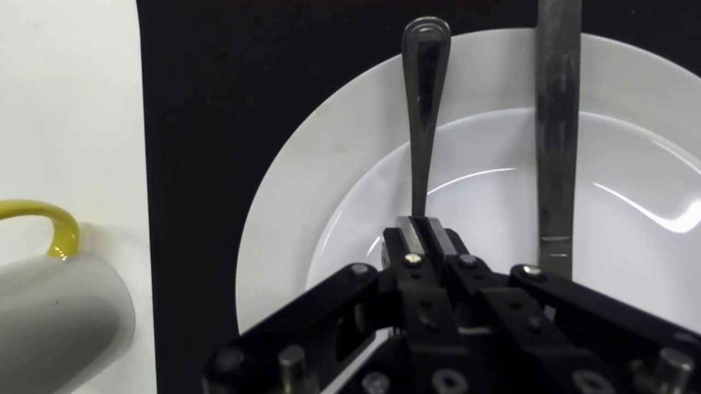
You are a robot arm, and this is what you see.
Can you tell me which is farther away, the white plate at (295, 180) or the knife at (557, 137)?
The white plate
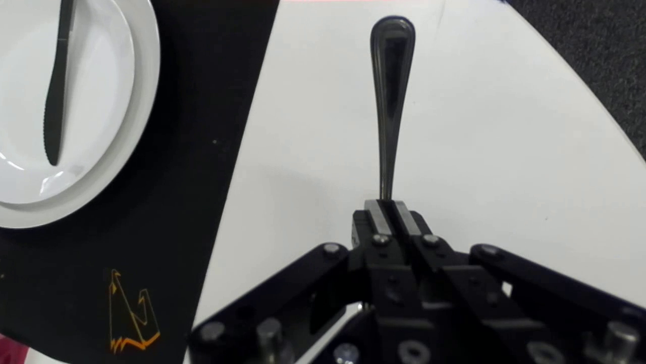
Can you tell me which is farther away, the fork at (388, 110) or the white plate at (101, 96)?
The white plate
